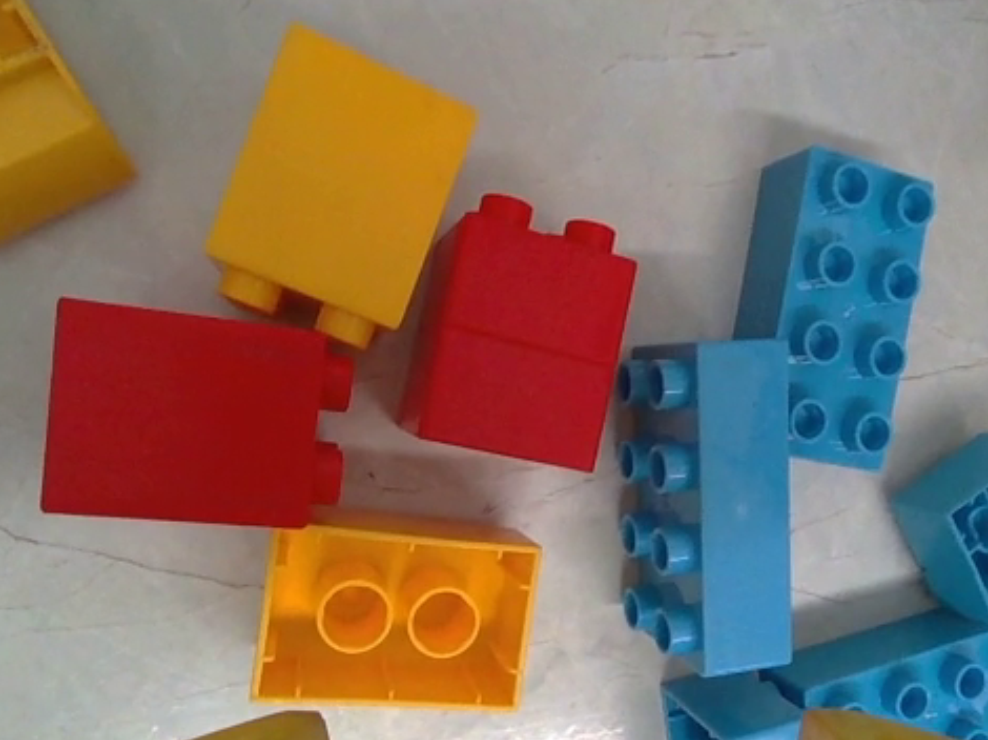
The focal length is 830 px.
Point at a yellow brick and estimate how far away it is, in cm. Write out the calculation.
Position in the image: (354, 148)
Edges: (299, 294), (385, 68)
Apparent span = √((385 - 299)² + (294 - 68)²) = 242 px
Physical span ≈ 3.8 cm
Depth = focal length × physical span / apparent span = 830 × 3.8 / 242 = 13.0 cm
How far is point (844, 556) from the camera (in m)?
0.200
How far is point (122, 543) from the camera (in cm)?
15.3
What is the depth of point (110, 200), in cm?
14.7
